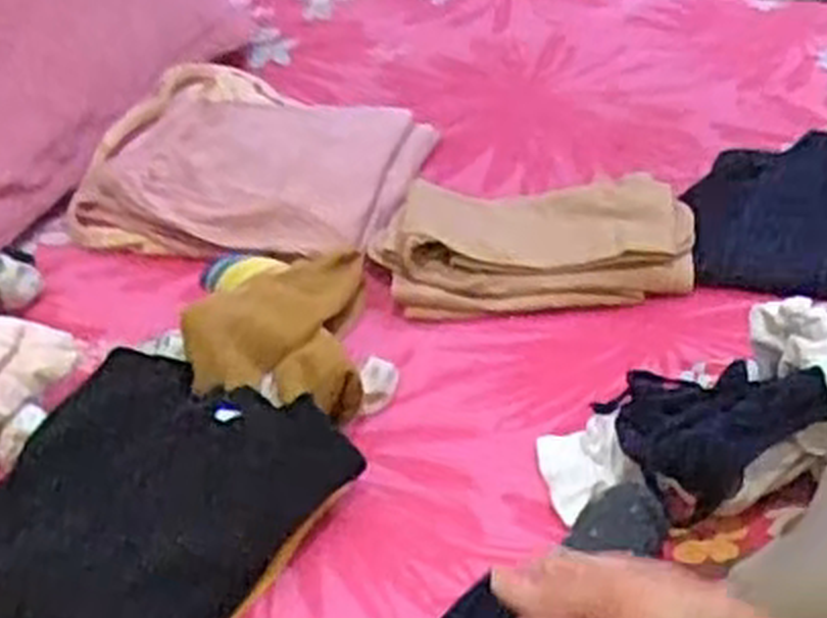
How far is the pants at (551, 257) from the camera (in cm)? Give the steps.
Opposite edges: (367, 253), (693, 242)
True size ≈ 28.5 cm
Size in the image = √((693 - 367)² + (253 - 242)²) = 326 px
Focal length ≈ 1150 px
Depth = focal length · true size / size in the image = 1150 · 28.5 / 326 = 100.5 cm
